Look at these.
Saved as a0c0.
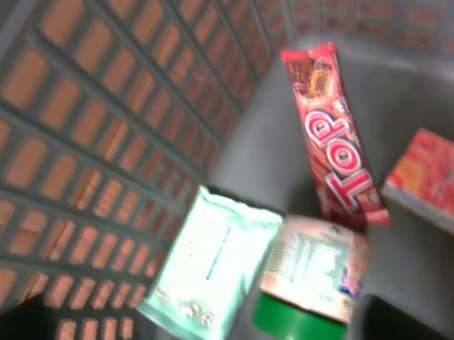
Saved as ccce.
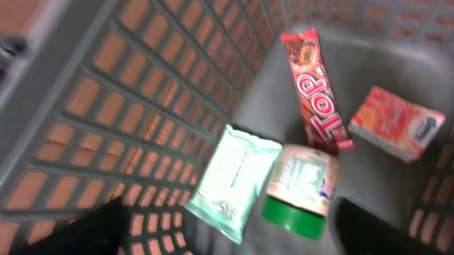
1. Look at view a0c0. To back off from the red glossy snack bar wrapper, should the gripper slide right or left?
left
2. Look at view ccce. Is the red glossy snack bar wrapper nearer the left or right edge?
right
